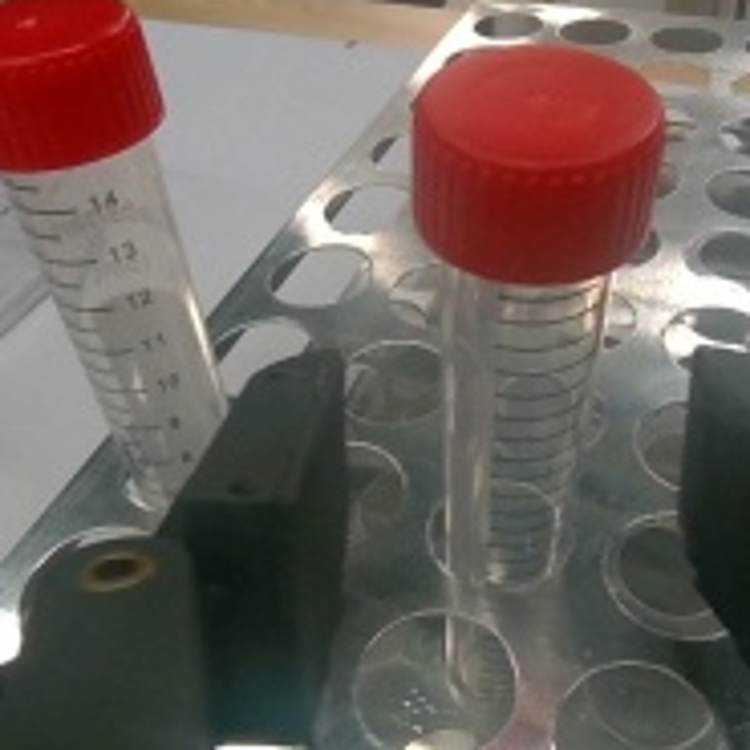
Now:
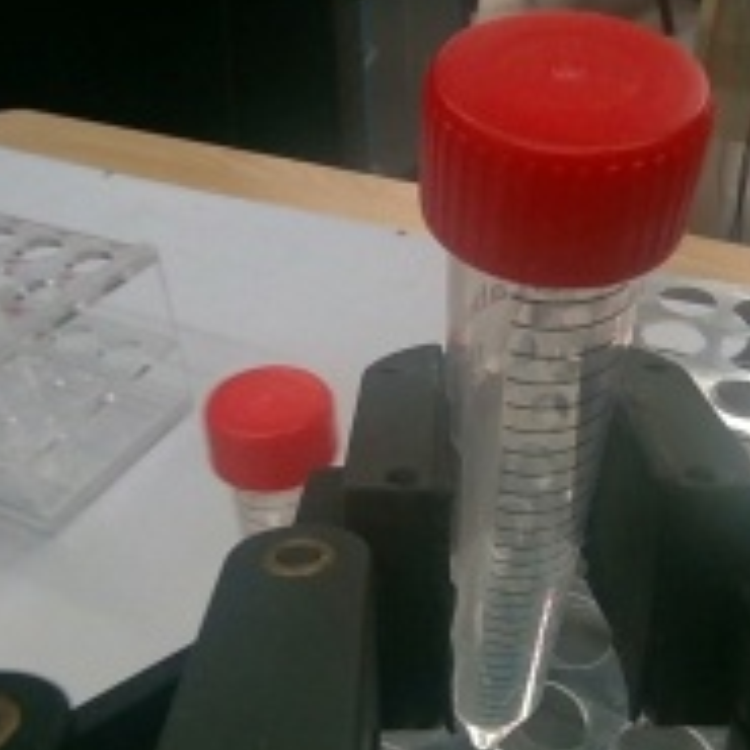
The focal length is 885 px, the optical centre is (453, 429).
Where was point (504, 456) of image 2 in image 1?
moved
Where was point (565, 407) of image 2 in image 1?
moved
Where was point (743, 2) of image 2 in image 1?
out of view
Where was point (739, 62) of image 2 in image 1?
out of view
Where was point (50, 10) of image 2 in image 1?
out of view
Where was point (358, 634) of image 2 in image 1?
on the gripper
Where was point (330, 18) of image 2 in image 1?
out of view
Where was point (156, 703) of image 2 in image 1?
on the gripper
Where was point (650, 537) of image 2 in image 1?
on the gripper
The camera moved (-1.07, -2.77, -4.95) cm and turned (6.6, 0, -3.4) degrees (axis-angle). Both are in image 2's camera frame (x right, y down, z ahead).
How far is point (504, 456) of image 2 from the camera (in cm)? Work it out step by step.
In image 1: it moved, so can't triangulate
Depth by eye: about 8.4 cm
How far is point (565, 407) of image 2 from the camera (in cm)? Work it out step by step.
In image 1: it moved, so can't triangulate
Depth by eye: about 8.1 cm
